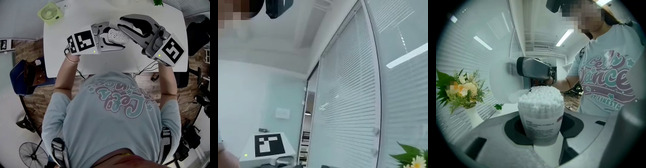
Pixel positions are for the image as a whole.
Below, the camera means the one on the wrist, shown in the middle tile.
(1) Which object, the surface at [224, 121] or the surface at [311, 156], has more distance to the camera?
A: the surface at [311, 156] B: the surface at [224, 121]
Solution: B: the surface at [224, 121]
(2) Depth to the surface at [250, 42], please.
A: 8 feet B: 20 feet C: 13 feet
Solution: A: 8 feet
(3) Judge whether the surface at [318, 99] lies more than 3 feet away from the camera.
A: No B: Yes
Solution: B: Yes
